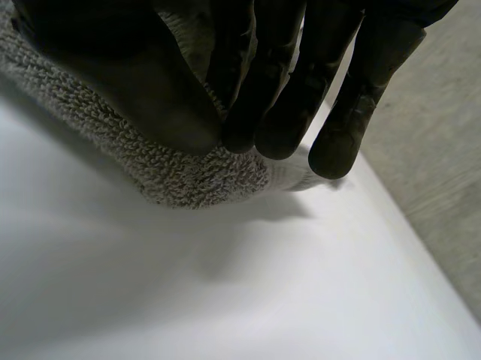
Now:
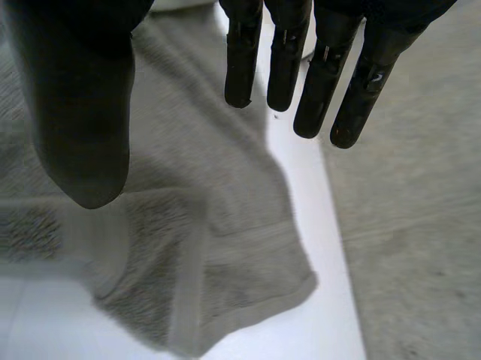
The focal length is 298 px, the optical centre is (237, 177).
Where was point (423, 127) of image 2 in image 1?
[452, 70]
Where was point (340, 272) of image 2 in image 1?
[421, 251]
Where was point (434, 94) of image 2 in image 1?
[451, 32]
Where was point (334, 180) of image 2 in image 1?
[371, 155]
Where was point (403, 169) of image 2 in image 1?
[447, 121]
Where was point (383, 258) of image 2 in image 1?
[462, 221]
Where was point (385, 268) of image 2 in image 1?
[470, 232]
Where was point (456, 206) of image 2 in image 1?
out of view
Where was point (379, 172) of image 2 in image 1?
[421, 132]
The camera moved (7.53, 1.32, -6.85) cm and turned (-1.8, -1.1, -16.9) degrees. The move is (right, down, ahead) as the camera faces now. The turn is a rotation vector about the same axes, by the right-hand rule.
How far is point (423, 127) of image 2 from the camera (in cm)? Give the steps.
Same point in image 1: (452, 70)
Lens distortion: small
With the camera's turn undone = (452, 70) rotated by (1.8, 1.1, 16.9) degrees = (487, 128)
Parallax in x = 487 - 423 = 64 px
Pixels from centre = 487 - 237 = 250 px
Depth = (focal length * move right - pixels from centre * move ahead) / parallax = (298 * 7.53 - 250 * (-6.85)) / 64 = (2243.94 - (-1712.5)) / 64 = 3956.44 / 64 = 61.8 cm
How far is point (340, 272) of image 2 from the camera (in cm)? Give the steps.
Same point in image 1: (421, 251)
Lens distortion: small
With the camera's turn undone = (421, 251) rotated by (1.8, 1.1, 16.9) degrees = (399, 293)
Parallax in x = 399 - 340 = 59 px
Pixels from centre = 399 - 237 = 162 px
Depth = (focal length * move right - pixels from centre * move ahead) / parallax = (298 * 7.53 - 162 * (-6.85)) / 59 = (2243.94 - (-1109.7)) / 59 = 3353.64 / 59 = 56.8 cm
